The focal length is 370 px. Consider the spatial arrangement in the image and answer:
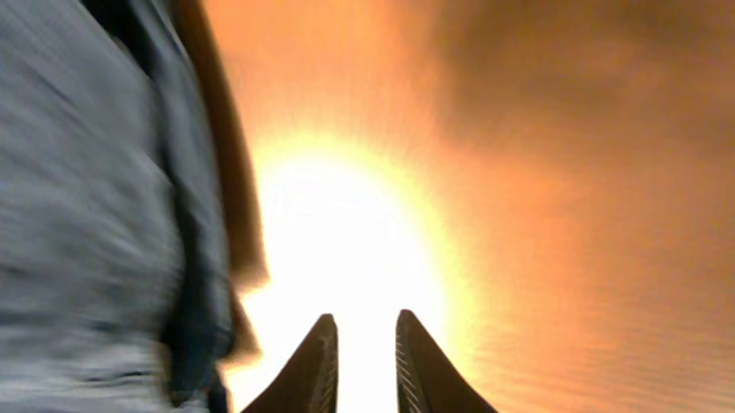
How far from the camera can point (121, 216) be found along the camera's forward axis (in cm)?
20.7

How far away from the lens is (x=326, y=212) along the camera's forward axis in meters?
0.193

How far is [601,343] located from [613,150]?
100mm

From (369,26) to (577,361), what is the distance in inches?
7.82

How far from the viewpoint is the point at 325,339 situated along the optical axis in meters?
0.076

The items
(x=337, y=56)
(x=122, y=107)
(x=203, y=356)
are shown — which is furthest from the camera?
(x=203, y=356)

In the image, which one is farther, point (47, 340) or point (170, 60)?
point (47, 340)

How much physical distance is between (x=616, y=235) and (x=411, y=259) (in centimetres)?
9.7

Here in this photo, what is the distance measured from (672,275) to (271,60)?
0.711 feet

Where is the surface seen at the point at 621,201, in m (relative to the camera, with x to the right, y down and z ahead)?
(0.119, -0.002, 0.170)

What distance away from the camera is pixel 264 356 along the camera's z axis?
0.735 ft

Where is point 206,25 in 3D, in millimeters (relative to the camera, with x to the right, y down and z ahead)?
(-75, -85, 176)

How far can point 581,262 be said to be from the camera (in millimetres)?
180

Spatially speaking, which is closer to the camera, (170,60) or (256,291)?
(170,60)

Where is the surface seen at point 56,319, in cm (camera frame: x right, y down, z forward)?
(-18.5, 6.9, 22.2)

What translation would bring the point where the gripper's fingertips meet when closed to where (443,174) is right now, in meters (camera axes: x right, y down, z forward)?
(0.038, -0.049, 0.084)

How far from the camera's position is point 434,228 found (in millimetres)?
187

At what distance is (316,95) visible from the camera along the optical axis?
0.582ft

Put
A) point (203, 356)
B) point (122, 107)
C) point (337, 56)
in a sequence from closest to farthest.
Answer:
point (337, 56) → point (122, 107) → point (203, 356)

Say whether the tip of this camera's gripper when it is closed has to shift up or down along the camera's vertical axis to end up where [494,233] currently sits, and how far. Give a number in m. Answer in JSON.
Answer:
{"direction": "up", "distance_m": 0.021}

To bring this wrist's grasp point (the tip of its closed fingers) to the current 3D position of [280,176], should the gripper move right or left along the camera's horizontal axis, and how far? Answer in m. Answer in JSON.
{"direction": "left", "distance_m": 0.043}

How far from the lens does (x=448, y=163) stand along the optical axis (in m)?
0.177

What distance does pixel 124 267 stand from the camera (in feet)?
0.706

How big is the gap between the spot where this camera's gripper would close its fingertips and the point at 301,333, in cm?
13.2

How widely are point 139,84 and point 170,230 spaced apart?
0.078m

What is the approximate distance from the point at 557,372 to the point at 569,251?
0.070 m
